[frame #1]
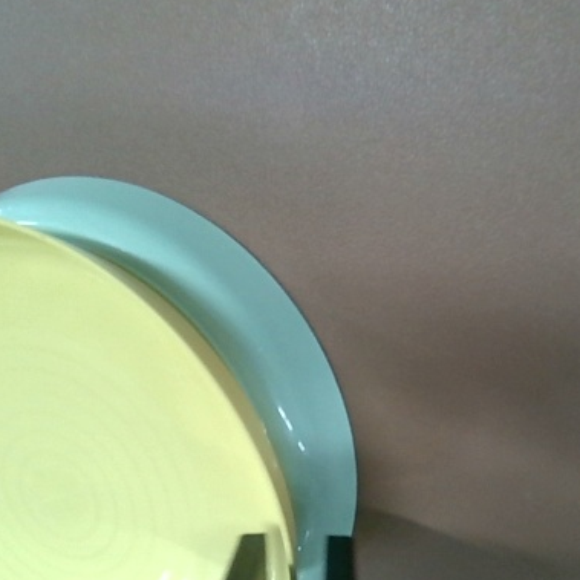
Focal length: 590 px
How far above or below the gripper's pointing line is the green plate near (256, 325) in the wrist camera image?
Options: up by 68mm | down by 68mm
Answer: up by 68mm
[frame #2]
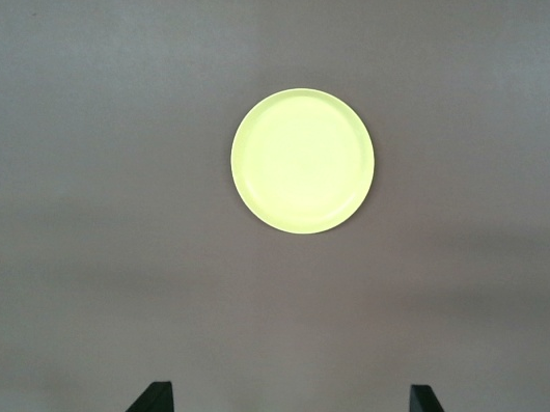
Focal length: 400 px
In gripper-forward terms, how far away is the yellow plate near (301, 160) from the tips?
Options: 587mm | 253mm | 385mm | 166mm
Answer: 385mm
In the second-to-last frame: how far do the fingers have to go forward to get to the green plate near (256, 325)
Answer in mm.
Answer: 18mm.
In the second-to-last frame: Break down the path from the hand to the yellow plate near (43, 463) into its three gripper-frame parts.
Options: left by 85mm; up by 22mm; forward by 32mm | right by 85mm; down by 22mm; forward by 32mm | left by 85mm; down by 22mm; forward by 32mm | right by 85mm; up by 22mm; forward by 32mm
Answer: left by 85mm; up by 22mm; forward by 32mm
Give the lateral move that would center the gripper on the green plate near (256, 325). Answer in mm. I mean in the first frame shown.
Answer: Left by 13mm.
